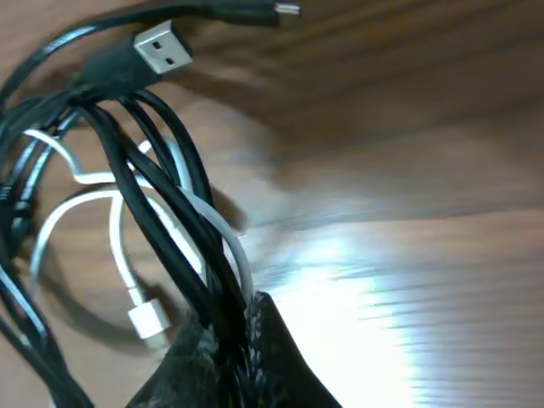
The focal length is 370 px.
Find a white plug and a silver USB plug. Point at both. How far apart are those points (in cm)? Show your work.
White plug: pixel (146, 321), depth ~ 16.3 cm
Silver USB plug: pixel (163, 51), depth ~ 11.9 cm
Gap across the image ~ 10.3 cm
Depth gap = 16.3 - 11.9 = 4.4 cm
Total distance = sqrt(gap across the image**2 + depth gap**2) = sqrt(10.3**2 + 4.4**2) = 11.2 cm
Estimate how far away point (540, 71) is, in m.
0.103
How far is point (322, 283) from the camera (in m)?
0.139
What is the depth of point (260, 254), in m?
0.143
